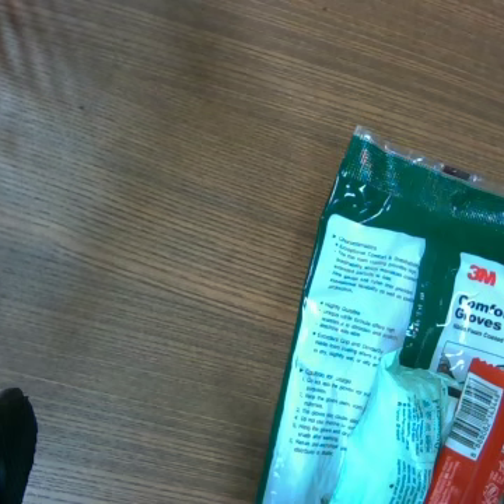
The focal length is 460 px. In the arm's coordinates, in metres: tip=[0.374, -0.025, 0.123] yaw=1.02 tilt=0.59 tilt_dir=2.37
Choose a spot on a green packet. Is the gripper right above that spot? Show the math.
Green packet: pixel (436, 275)
Going straight down, the gripper lands at: (250, 351)
Gap right in the image ≈ 0.092 m
Gap up in the image ≈ 0.039 m
Image right, in the arm's axes = (cos(yaw), sin(yaw)) = (cos(1.02), sin(1.02)) = (0.523, 0.852)
Image up, in the arm's axes = (-sin(yaw), cos(yaw)) = (-0.852, 0.523)
Move = gap right · image right + gap up · image up = 0.092 · (0.523, 0.852) + 0.039 · (-0.852, 0.523) = (0.015, 0.099) m
Target = tip + move = (0.374, -0.025) + (0.015, 0.099) = (0.389, 0.074) m
Length of the move = √(0.015² + 0.099²) = 0.100 m
Lined up (within 0.02 m)? 0.100 ≥ 0.02, so no
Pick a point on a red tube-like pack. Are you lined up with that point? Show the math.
Red tube-like pack: pixel (489, 433)
Going straight down, the gripper lands at: (250, 351)
Gap right in the image ≈ 0.096 m
Gap up in the image ≈ -0.028 m
Image right, in the arm's axes = (cos(yaw), sin(yaw)) = (cos(1.02), sin(1.02)) = (0.523, 0.852)
Image up, in the arm's axes = (-sin(yaw), cos(yaw)) = (-0.852, 0.523)
Move = gap right · image right + gap up · image up = 0.096 · (0.523, 0.852) + (-0.028) · (-0.852, 0.523) = (0.074, 0.067) m
Target = tip + move = (0.374, -0.025) + (0.074, 0.067) = (0.448, 0.042) m
Length of the move = √(0.074² + 0.067²) = 0.100 m
Lined up (within 0.02 m)? 0.100 ≥ 0.02, so no
